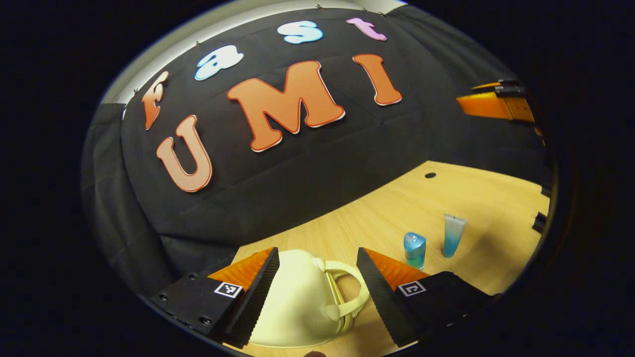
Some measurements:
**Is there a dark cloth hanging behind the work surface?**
Yes, a dark cloth hangs behind the work surface.

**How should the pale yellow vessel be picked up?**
It should be grasped securely by its handle and kept level while it is lifted.

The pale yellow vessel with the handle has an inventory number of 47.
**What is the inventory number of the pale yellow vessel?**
Inventory number 47

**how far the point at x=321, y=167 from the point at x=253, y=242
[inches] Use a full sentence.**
The point at x=321, y=167 and the point at x=253, y=242 sit about 21.3 inches from each other.

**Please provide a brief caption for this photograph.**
Robot gripper at a pale yellow handled vessel

